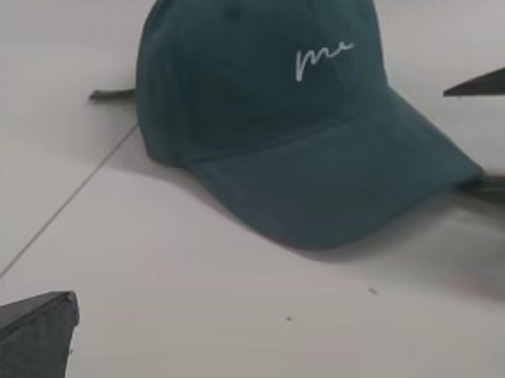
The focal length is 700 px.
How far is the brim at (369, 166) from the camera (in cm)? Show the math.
Real size: about 13.8 cm
Edge pixels: (236, 215), (447, 139)
Size in the image = sqrt((447 - 236)^2 + (215 - 139)^2) = 224 px
Distance from the camera = focal length * real size / size in the image = 700 * 13.8 / 224 = 43.1 cm
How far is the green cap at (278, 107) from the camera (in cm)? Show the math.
Real size: about 14.4 cm
Edge pixels: (184, 167), (380, 44)
Size in the image = sqrt((380 - 184)^2 + (167 - 44)^2) = 231 px
Distance from the camera = focal length * real size / size in the image = 700 * 14.4 / 231 = 43.6 cm
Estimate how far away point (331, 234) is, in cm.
38.2
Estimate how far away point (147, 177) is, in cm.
44.7
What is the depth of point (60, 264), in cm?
38.4
